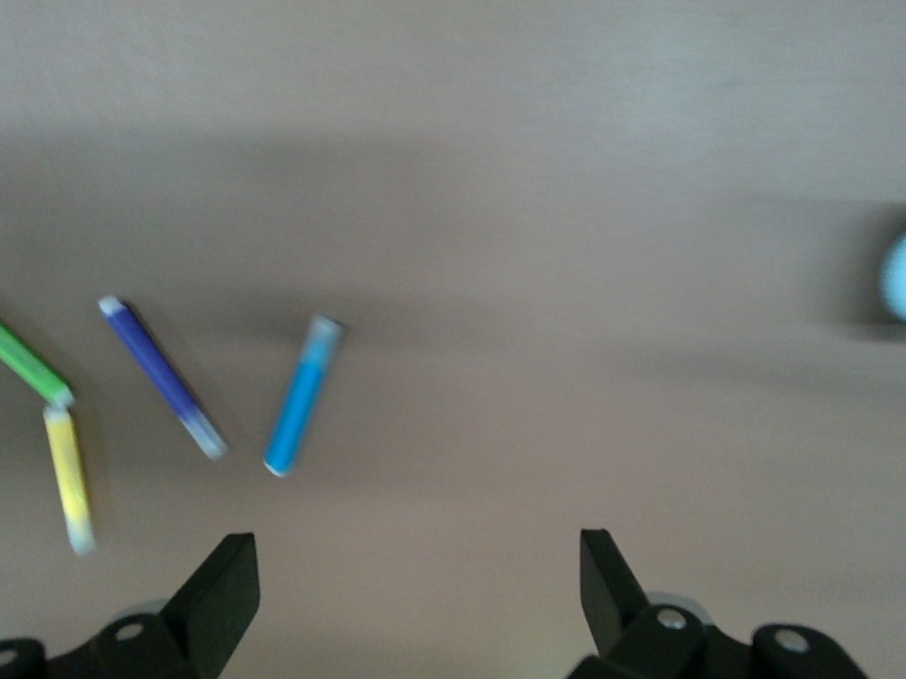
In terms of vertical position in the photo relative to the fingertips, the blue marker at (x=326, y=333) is further up.
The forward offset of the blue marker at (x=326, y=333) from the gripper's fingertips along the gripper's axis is 9 in.
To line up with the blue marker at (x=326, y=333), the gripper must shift left.
